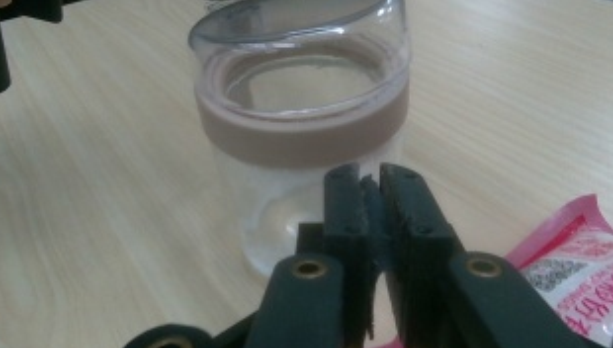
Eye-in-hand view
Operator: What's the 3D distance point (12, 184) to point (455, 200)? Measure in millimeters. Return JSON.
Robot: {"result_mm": 257}
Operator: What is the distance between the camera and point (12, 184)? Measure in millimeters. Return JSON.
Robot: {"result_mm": 263}
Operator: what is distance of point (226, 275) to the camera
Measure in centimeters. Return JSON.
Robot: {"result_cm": 20.2}
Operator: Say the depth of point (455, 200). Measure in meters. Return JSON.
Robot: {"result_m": 0.226}
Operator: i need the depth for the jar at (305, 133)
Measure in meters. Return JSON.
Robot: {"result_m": 0.130}
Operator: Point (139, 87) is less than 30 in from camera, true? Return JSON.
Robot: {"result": true}
